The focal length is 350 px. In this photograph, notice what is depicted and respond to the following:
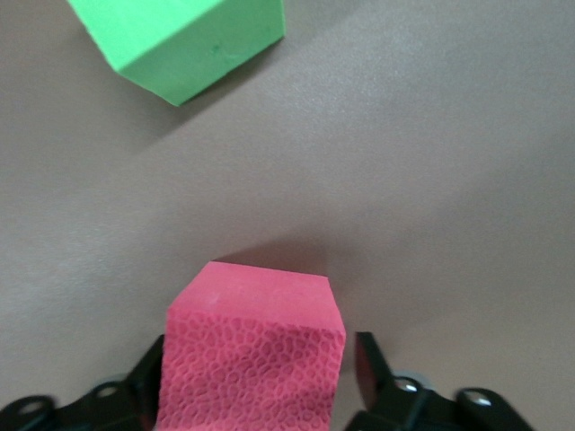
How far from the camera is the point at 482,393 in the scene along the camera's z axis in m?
0.099

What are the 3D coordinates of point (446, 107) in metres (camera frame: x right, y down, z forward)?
(0.074, -0.052, 0.163)

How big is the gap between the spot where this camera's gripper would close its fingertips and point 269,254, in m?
0.042

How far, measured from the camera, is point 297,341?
0.374 feet

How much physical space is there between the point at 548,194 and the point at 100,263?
22.5cm

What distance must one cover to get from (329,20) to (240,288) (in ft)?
0.416

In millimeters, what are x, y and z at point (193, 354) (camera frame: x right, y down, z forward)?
(-32, 45, 114)

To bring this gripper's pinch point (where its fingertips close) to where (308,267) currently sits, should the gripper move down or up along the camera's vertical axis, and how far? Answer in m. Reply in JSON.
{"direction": "up", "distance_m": 0.035}

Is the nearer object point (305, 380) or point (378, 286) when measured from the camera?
point (305, 380)

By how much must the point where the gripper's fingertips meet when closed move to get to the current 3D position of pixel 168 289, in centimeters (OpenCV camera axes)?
(-5.0, -2.3, 1.2)

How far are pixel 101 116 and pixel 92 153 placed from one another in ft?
0.061

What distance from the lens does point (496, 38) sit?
0.523ft

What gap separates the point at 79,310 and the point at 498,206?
21.7 cm

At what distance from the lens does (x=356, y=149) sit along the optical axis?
16.6cm

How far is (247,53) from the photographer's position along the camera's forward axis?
15.1cm

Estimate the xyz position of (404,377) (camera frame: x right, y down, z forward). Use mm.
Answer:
(37, 52, 112)

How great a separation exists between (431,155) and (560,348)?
0.122m

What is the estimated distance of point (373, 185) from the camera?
0.168 m

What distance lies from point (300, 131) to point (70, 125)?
110 millimetres

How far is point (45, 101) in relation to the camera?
0.539 feet

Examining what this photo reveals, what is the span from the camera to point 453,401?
0.104 m

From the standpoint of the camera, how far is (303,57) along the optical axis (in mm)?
160

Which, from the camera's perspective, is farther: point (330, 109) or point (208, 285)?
point (330, 109)

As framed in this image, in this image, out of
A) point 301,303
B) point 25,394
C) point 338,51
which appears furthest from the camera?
point 25,394

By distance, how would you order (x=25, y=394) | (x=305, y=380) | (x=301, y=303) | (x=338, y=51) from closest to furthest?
(x=305, y=380) < (x=301, y=303) < (x=338, y=51) < (x=25, y=394)

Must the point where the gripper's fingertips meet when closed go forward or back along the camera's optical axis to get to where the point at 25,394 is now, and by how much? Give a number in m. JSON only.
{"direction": "forward", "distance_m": 0.019}

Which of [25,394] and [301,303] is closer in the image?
[301,303]
